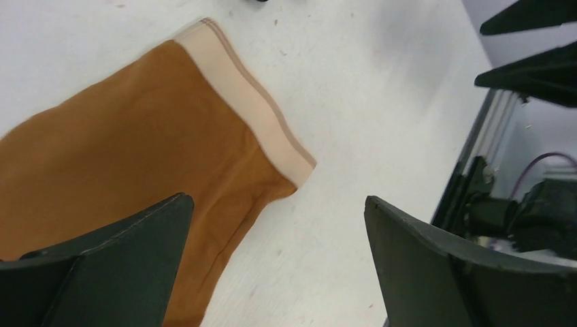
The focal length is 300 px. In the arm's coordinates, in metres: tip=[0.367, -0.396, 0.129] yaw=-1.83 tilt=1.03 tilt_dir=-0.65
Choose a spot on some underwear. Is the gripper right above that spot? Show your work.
Underwear: pixel (175, 129)
Going straight down, the gripper lands at: (209, 191)
Error right in the image ≈ -0.028 m
Error up in the image ≈ 0.048 m
Image right, in the arm's axes = (cos(yaw), sin(yaw)) = (cos(-1.83), sin(-1.83)) = (-0.256, -0.967)
Image up, in the arm's axes = (-sin(yaw), cos(yaw)) = (0.967, -0.256)
Move = error right × image right + error up × image up = -0.028 × (-0.256, -0.967) + 0.048 × (0.967, -0.256) = (0.054, 0.015) m
Target = tip + move = (0.367, -0.396) + (0.054, 0.015) = (0.421, -0.381) m
Distance to move = √(0.054² + 0.015²) = 0.056 m
Lined up (within 0.02 m)? 0.056 ≥ 0.02, so no
